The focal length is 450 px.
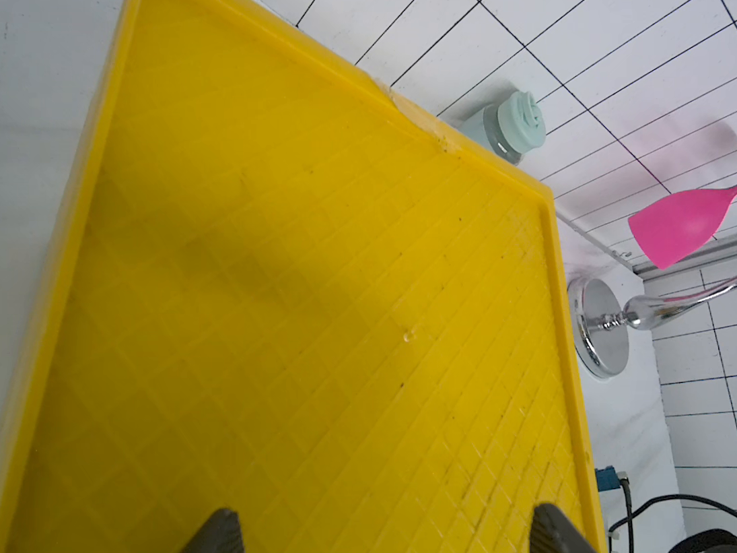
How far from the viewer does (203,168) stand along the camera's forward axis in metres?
0.120

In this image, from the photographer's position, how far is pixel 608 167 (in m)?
0.660

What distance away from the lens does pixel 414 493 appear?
0.450ft

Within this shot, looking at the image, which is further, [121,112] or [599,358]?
[599,358]

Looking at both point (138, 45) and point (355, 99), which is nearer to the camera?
point (138, 45)

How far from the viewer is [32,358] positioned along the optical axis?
91 mm

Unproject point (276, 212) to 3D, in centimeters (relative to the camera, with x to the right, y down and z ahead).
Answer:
(-2.6, -1.7, 13.1)

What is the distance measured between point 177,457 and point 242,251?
0.161 ft

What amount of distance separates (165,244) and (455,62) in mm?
493

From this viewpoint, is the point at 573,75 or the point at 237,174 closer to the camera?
the point at 237,174

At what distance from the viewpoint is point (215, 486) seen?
0.337 feet

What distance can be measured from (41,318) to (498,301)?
155 millimetres

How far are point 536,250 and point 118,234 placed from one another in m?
0.180

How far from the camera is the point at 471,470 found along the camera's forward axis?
0.155 metres

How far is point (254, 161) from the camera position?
0.429ft

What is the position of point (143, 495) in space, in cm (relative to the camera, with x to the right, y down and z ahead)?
(-4.6, 4.2, 9.3)

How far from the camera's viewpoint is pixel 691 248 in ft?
1.981
